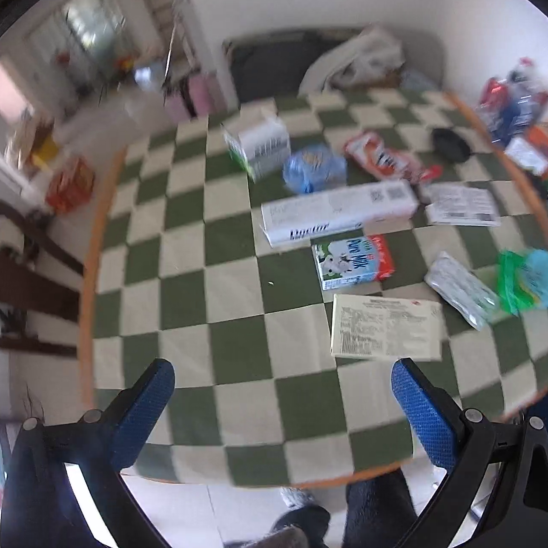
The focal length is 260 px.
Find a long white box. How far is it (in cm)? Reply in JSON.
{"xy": [338, 212], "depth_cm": 31.0}
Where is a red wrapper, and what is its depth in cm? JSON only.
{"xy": [387, 159], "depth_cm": 36.0}
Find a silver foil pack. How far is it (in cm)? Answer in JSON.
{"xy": [460, 291], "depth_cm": 27.9}
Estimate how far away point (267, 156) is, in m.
0.35
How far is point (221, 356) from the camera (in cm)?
29.3
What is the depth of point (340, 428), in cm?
24.9
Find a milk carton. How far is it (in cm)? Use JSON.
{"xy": [351, 263], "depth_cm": 29.5}
